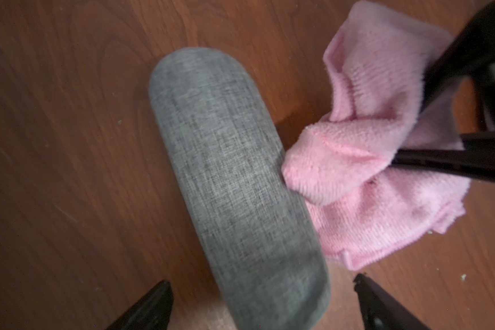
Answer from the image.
[request] Tell me how to nudge the arm so it's aiming right at the pink cloth at <367, 183>. Report lengths in centimeters.
[reply] right by 5 cm, then up by 4 cm
[request] Tell me how to nudge the arm so it's aiming right at the grey eyeglass case at <234, 177>. Report lengths in centimeters.
[reply] left by 2 cm, then up by 4 cm
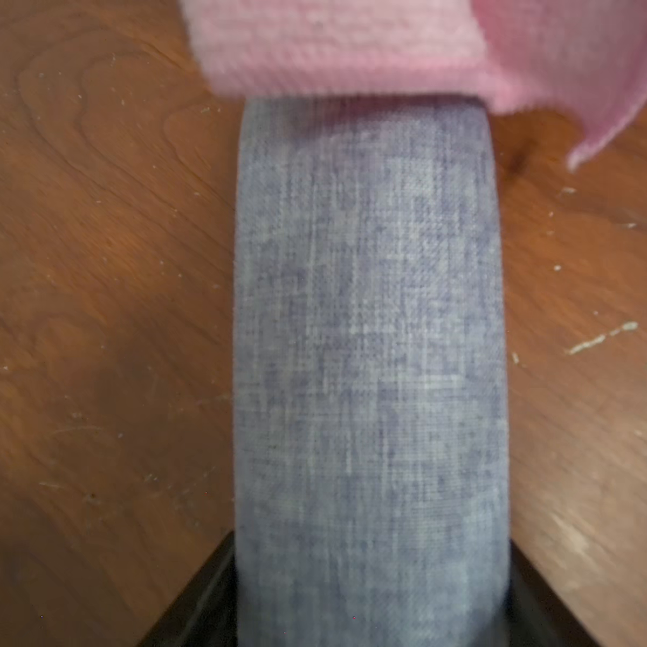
[request] Tell me how to nudge the arm so it's aiming right at the case at <369, 364>. Report lengths in centimeters.
[reply] right by 0 cm, then up by 5 cm
